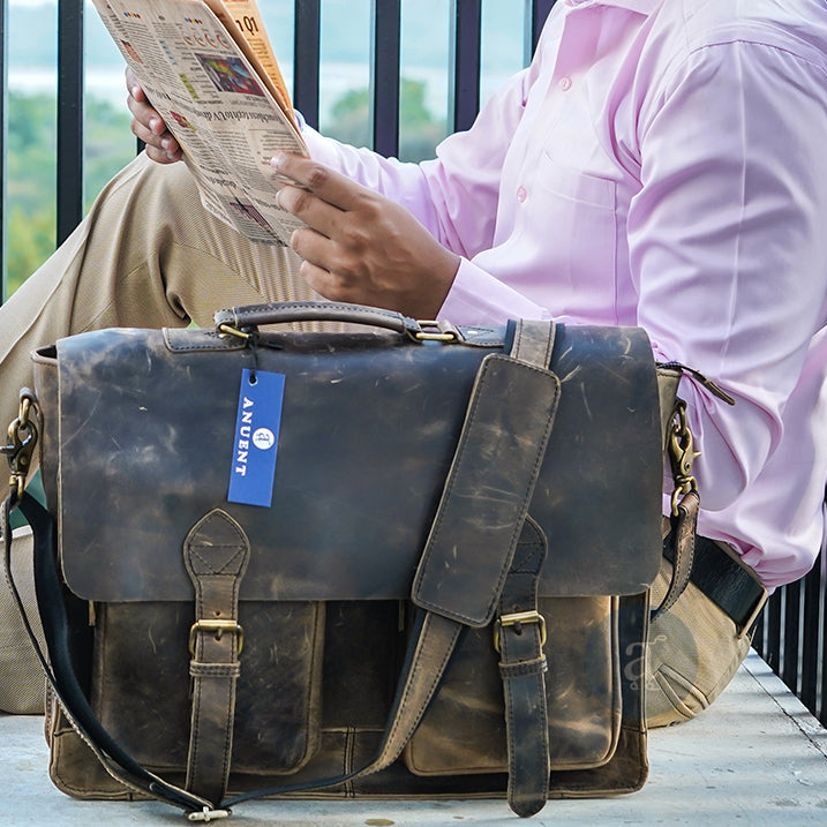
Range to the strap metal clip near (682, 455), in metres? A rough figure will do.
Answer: roughly 1.2 m
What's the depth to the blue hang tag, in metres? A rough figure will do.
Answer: roughly 1.2 m
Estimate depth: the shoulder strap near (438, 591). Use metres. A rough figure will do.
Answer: roughly 1.2 m
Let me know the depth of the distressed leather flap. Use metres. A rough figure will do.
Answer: roughly 1.2 m
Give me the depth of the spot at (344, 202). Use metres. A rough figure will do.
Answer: roughly 1.4 m
